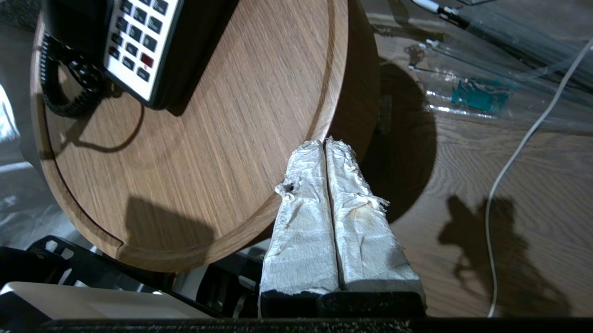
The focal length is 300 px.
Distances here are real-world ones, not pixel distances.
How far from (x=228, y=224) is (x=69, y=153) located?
24.7 centimetres

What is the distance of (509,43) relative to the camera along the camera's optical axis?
0.53m

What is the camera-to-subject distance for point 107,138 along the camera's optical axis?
1.084ft

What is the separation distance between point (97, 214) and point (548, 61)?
29.27 inches

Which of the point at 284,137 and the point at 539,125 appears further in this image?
the point at 539,125

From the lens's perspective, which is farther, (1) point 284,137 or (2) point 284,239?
(1) point 284,137

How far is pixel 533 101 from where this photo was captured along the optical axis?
0.59m

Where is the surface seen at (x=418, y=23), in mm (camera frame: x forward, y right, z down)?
(705, 295, -351)

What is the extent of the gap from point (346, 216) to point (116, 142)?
0.32 metres

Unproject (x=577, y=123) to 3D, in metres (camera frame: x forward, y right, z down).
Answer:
(0.591, 0.571, -0.094)

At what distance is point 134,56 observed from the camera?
10.16 inches

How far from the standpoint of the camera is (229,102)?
0.864 feet

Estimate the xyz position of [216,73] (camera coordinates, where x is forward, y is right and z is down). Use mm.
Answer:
(270, -72, -87)

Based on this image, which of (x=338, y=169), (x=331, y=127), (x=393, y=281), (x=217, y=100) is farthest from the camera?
(x=217, y=100)

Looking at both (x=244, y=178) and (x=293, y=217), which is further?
(x=244, y=178)

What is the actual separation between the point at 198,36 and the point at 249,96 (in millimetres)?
69

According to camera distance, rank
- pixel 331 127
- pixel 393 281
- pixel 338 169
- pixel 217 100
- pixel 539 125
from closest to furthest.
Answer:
pixel 393 281, pixel 338 169, pixel 331 127, pixel 217 100, pixel 539 125

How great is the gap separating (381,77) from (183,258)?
708 millimetres

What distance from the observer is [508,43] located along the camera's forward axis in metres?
0.53

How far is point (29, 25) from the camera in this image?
18.86 inches

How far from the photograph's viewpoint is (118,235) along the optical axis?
317 millimetres

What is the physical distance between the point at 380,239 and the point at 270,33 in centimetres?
21.6

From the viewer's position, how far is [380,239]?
82 mm
